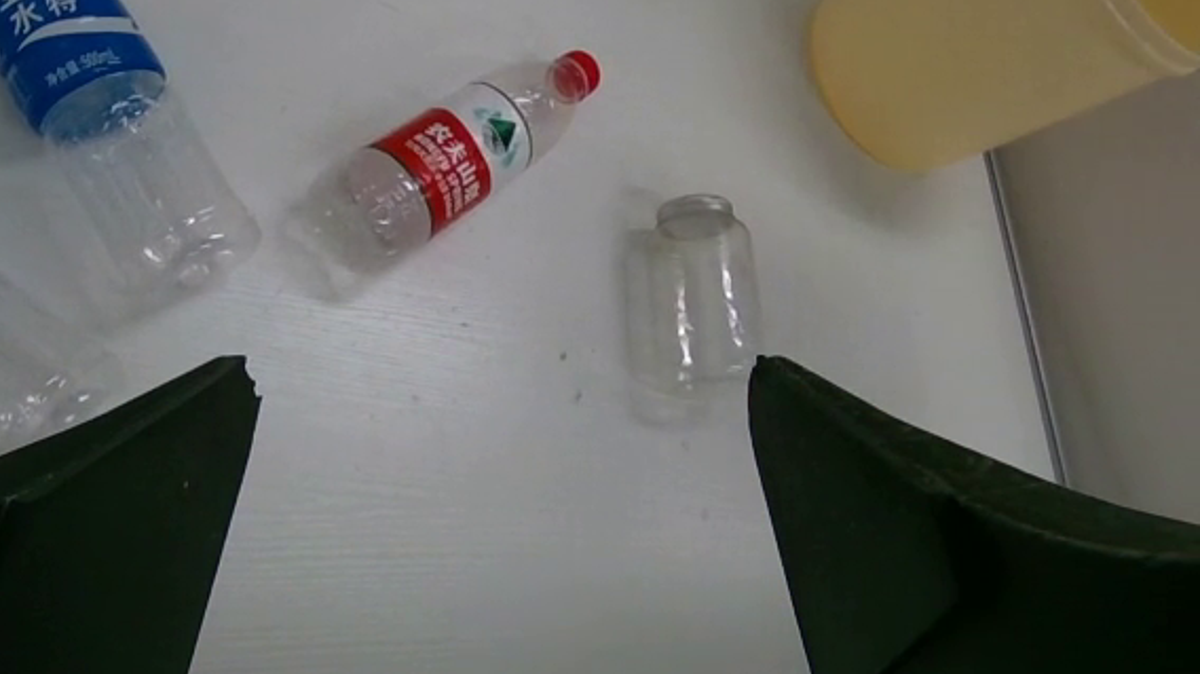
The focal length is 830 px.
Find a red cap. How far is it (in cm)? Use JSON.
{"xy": [577, 68], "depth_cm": 54.9}
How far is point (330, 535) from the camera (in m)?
0.411
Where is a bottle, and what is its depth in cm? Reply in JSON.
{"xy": [75, 60], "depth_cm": 36.1}
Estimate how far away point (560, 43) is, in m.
0.606
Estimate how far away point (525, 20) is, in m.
0.594
